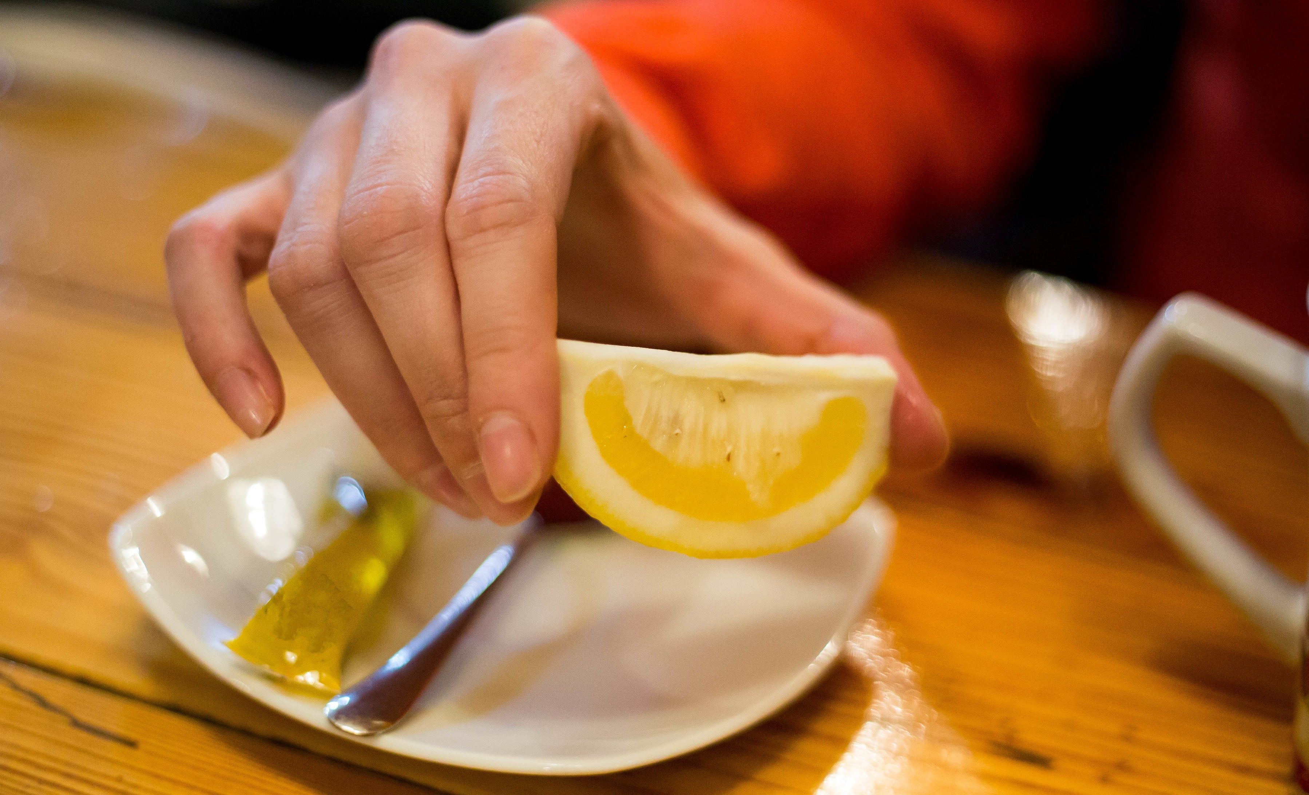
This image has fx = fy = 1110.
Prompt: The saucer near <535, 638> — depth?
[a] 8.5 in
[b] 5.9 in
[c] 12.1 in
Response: [a] 8.5 in

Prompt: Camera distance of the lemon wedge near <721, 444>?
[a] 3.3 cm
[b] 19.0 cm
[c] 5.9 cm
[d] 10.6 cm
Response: [b] 19.0 cm

